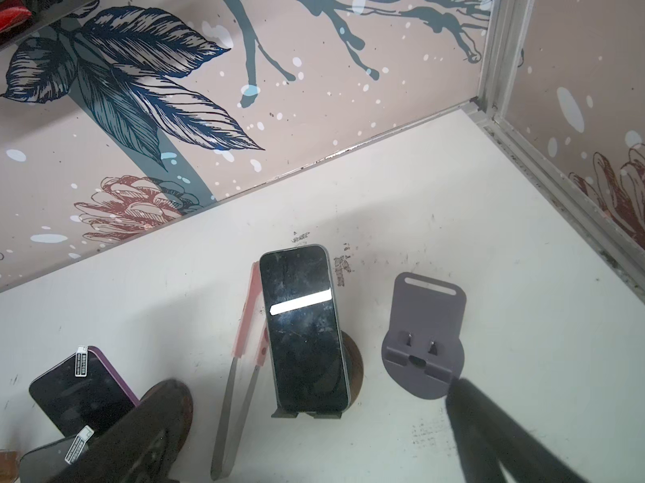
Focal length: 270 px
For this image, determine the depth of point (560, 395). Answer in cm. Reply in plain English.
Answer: The camera is 25.9 cm from point (560, 395).
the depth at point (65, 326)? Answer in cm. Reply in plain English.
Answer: I'd say 48.8 cm.
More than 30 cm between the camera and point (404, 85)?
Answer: Yep
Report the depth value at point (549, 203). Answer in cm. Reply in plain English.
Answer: The depth is 35.5 cm.
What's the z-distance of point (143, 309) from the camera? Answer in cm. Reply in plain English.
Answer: I'd estimate 45.7 cm.
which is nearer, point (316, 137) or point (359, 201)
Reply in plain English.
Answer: Point (359, 201) is closest.
